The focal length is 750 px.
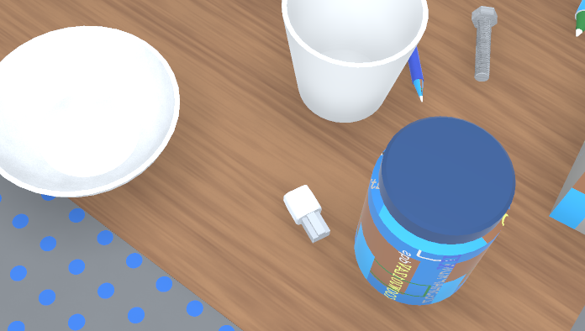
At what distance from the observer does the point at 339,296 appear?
0.437 m

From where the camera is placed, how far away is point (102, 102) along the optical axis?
19.27 inches

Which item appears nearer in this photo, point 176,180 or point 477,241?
point 477,241

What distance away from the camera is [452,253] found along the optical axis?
0.361 m

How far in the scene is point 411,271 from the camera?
0.388 m

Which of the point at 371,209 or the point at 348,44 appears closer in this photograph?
the point at 371,209

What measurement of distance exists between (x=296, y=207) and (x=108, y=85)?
151 millimetres

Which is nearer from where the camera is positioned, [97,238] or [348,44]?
[97,238]

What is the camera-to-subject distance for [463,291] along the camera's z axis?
0.441 meters

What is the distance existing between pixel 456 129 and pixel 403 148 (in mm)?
29

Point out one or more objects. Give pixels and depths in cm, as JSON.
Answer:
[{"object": "bolt", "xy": [483, 39], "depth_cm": 51.5}, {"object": "jar", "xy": [433, 208], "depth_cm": 35.1}, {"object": "cup", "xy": [350, 33], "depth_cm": 50.4}, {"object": "plug", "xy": [307, 212], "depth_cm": 44.8}]

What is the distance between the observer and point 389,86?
46.3 centimetres

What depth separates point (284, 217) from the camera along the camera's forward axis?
18.09 inches

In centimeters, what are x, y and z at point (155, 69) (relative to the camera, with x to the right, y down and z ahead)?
(-8.7, -6.1, 47.6)

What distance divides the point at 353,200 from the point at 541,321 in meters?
0.131

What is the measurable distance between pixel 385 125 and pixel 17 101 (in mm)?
235

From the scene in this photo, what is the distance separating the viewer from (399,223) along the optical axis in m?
0.360

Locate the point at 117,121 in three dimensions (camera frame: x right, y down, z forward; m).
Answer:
(-0.112, -0.028, 0.483)
